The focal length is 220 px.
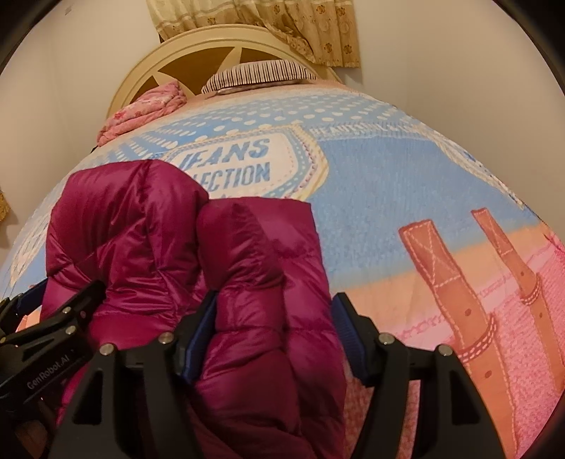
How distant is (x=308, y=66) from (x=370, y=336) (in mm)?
1600

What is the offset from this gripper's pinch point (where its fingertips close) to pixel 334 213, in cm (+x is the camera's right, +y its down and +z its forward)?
(5.7, -6.3, 7.8)

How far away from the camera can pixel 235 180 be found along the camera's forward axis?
0.891 feet

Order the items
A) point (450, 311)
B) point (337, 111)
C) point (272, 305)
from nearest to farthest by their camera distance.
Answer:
point (272, 305) < point (450, 311) < point (337, 111)

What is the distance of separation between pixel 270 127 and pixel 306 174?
0.747 feet

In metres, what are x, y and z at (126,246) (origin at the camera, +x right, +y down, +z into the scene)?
(-0.085, 0.004, 0.103)

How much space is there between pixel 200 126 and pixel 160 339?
58.4cm

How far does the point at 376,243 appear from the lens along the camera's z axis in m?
0.175

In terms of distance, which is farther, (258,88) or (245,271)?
(258,88)

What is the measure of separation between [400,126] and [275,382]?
52.5 centimetres

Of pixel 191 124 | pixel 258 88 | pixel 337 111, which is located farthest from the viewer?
pixel 258 88

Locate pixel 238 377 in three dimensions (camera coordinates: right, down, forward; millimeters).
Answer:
(-13, 47, 63)

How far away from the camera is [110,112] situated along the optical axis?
111.2 cm

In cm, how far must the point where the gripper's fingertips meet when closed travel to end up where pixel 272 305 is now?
4.1

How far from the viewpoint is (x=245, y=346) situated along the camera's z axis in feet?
0.241

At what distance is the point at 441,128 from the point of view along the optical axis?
1.027 metres

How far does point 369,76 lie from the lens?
117.8 centimetres

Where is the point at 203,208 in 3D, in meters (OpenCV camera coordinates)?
(-0.039, -0.018, 0.113)

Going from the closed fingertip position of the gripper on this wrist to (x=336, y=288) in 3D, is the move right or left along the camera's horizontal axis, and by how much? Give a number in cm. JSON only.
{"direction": "right", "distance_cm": 4.3}

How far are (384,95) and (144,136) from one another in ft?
5.544

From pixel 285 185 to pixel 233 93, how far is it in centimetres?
106.7

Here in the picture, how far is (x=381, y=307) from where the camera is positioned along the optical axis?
0.136 metres

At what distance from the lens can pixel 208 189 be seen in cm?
26.5

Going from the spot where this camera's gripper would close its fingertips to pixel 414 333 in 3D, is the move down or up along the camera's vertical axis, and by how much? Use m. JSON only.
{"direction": "down", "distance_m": 0.027}

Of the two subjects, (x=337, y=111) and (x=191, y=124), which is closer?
(x=337, y=111)

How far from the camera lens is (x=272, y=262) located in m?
0.100

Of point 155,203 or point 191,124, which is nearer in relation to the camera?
point 155,203
